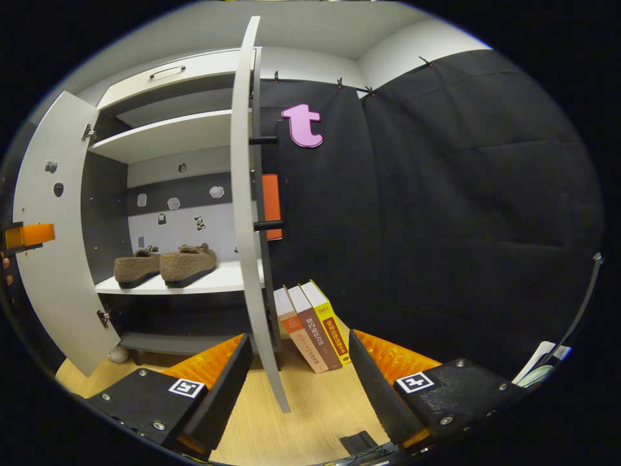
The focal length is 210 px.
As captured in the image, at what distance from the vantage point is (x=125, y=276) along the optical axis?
0.359 m

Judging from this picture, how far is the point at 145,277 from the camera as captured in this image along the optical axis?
0.450m

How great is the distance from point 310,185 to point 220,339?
0.847 meters

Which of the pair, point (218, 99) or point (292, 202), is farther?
point (292, 202)

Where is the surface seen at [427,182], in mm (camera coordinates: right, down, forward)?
(551, -267, 838)

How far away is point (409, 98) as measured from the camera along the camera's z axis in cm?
78.5

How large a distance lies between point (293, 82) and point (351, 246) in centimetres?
115.5

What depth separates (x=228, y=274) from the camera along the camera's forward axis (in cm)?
55.8

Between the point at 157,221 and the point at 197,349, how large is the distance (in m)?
0.558

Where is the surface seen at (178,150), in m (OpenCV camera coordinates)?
(-0.485, -0.358, 0.605)

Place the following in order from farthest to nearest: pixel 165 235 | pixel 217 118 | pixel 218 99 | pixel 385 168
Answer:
pixel 385 168, pixel 165 235, pixel 218 99, pixel 217 118

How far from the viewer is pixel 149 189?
613mm

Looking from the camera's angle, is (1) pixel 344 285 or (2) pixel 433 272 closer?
(2) pixel 433 272

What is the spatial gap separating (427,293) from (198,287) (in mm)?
976

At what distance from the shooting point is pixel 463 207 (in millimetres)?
694

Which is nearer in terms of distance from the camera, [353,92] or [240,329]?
[240,329]

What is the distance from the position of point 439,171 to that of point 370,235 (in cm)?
52.8

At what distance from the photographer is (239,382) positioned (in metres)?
0.095

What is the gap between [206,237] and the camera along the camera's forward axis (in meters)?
0.731

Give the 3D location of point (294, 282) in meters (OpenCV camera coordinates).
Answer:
(-0.081, 0.281, 1.008)

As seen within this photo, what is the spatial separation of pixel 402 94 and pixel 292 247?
1149 mm

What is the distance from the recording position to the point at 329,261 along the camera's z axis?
1.038 m

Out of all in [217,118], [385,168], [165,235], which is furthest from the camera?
[385,168]
